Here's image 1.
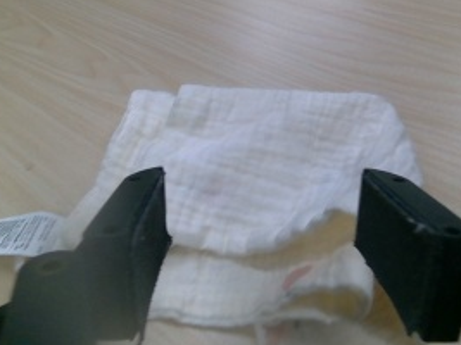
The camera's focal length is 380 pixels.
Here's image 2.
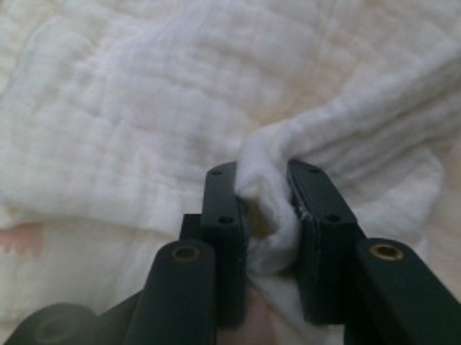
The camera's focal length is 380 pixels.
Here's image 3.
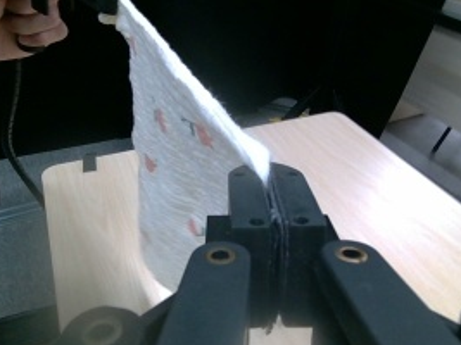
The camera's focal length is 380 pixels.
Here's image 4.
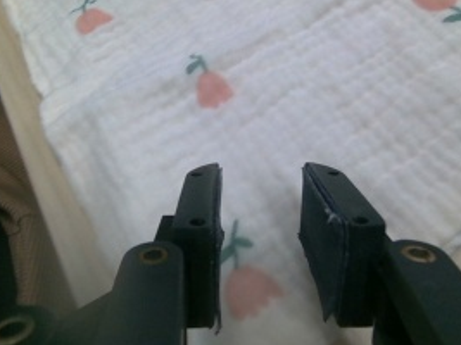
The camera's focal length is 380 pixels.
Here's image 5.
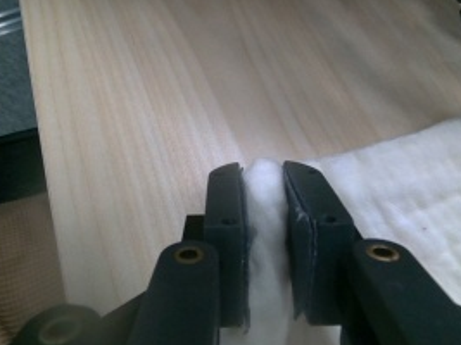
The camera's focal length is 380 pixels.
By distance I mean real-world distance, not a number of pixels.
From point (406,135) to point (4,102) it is 109.2 cm.
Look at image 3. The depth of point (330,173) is 63.9 cm.
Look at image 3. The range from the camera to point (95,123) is 141.5 cm.
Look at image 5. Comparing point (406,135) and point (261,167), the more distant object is point (406,135).
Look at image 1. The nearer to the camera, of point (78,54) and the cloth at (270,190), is the cloth at (270,190).
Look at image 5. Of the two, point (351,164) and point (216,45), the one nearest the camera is point (351,164).
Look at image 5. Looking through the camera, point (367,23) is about 14.9 cm away.
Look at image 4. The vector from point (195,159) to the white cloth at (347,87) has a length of 6.3 cm.
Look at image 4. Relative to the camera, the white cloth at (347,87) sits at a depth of 14.0 cm.
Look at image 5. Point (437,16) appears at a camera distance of 14.9 cm.
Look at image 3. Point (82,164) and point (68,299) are 25.7 cm apart.
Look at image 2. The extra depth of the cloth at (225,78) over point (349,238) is 3.9 cm.
